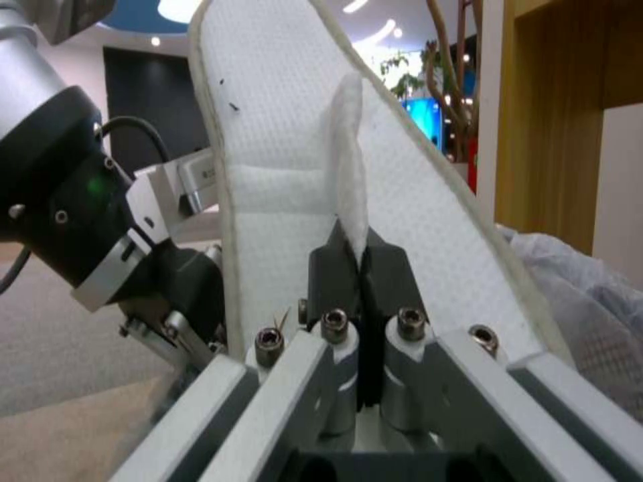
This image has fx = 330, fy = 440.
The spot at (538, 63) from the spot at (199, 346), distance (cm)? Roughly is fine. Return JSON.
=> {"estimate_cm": 59}
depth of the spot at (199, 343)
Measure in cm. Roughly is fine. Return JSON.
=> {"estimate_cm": 17}
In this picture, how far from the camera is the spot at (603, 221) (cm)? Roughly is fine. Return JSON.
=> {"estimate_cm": 106}
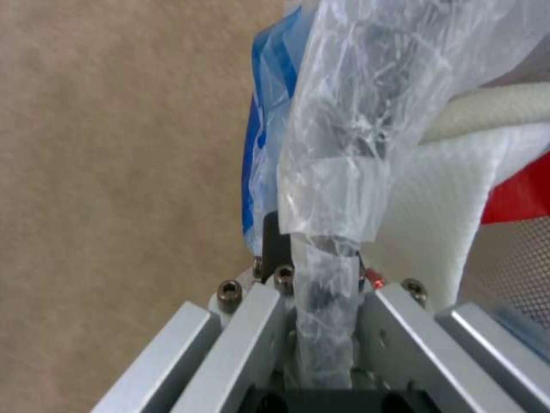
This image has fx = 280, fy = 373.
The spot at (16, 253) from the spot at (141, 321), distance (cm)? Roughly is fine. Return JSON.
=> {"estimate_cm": 17}
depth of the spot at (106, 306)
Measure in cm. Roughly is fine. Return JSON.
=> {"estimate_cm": 36}
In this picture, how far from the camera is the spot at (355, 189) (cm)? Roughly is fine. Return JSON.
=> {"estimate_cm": 9}
